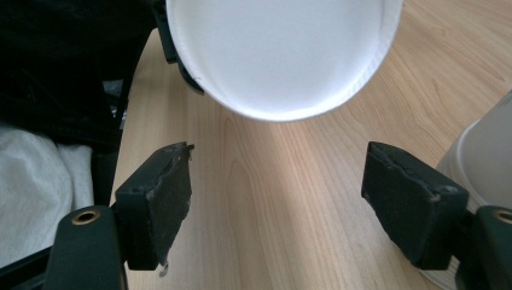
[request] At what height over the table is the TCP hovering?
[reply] The drop is 115 millimeters.
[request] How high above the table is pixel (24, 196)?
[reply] It's 19 millimeters up.
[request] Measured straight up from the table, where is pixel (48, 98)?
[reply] Its height is 29 millimeters.
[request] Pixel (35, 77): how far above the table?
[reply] Its height is 57 millimeters.
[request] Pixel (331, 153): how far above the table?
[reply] It's 0 millimeters up.
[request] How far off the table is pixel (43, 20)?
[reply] Its height is 114 millimeters.
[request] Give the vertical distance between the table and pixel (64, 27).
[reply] Its height is 105 millimeters.
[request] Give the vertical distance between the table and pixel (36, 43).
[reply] It's 96 millimeters up.
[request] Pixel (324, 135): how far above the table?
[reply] Its height is 0 millimeters.
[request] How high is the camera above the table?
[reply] The camera is at 208 millimeters.
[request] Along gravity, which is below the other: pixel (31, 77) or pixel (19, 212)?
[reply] Pixel (19, 212) is lower.
